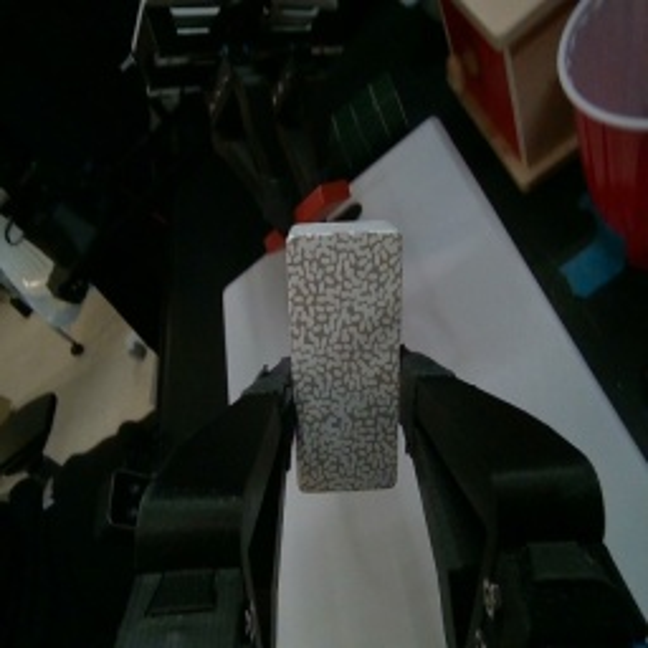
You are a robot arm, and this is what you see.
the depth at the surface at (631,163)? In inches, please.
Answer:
7.1
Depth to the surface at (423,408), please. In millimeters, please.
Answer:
114
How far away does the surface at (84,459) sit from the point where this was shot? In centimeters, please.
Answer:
67.0
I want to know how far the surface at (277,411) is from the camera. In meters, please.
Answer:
0.108
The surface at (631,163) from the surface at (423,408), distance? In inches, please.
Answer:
5.9
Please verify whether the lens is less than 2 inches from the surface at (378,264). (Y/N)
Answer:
N
